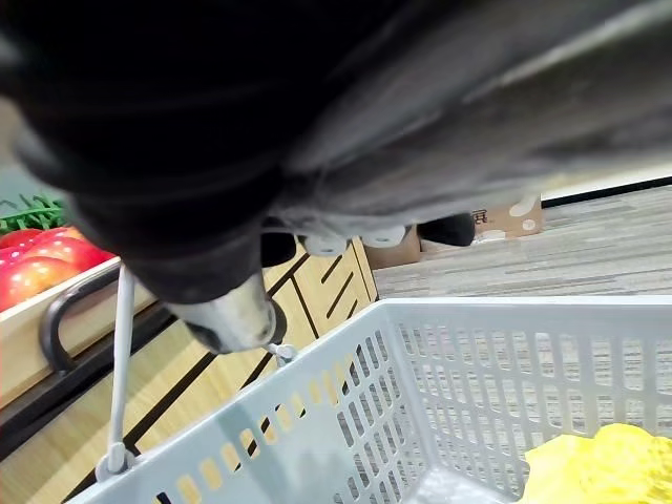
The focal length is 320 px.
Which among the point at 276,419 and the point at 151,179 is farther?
the point at 276,419

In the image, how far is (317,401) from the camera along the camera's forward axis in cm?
26.2

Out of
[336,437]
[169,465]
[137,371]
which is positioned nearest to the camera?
[169,465]

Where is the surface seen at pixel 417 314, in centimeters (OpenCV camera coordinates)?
(8.7, 4.9, 30.9)

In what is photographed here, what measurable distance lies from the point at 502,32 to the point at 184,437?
9.45 inches

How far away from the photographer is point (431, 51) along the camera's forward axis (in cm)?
4.5

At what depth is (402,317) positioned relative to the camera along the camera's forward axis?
1.059 feet

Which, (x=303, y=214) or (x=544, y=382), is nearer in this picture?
(x=303, y=214)

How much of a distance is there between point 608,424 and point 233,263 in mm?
284

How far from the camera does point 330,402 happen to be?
10.57 inches

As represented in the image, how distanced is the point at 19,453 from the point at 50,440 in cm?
2.8

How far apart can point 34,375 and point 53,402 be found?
0.034 m

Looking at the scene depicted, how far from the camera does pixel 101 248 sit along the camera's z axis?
70 millimetres

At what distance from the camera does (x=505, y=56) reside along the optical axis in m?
0.044

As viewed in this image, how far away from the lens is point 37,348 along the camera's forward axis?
1.082ft

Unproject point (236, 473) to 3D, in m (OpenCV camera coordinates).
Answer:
(-0.062, 0.143, 0.217)

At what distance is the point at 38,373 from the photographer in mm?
325

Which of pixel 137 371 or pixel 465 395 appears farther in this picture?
pixel 137 371

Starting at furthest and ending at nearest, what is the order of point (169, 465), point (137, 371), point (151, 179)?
1. point (137, 371)
2. point (169, 465)
3. point (151, 179)

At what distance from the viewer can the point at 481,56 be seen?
4.5 centimetres

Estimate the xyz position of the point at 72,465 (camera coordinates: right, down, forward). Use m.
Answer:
(-0.272, 0.216, 0.336)

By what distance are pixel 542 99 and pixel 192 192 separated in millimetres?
59

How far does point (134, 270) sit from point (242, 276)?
0.076 feet
